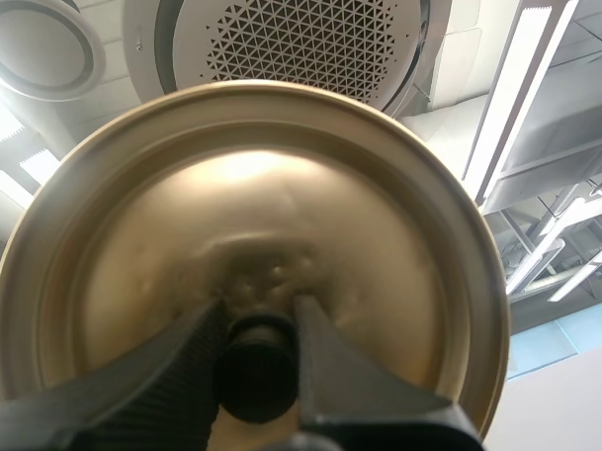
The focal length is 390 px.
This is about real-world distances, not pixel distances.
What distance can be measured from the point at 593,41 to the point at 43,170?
3.23 m

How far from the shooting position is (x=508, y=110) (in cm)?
168.2

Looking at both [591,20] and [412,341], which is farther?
[591,20]

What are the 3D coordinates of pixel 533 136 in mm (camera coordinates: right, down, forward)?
(1366, -521, 2224)

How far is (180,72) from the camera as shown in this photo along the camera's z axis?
39.38 inches

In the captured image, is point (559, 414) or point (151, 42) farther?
point (151, 42)

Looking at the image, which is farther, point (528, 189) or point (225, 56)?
point (528, 189)

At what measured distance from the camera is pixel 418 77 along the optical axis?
1264mm

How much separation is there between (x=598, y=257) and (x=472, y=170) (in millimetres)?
3865

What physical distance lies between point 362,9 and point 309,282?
3.407 ft

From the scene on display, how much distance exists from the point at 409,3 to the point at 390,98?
301 mm

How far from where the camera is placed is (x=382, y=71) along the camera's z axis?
116.9 centimetres

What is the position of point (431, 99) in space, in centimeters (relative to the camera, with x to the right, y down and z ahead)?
(65.6, -63.4, 191.5)

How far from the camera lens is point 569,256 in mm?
5492

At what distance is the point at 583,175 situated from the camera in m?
2.78

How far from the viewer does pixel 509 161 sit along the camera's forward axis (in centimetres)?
236.2

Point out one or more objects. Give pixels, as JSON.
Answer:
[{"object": "gold lid", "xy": [280, 186]}]

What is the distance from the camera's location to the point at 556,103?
7.208ft
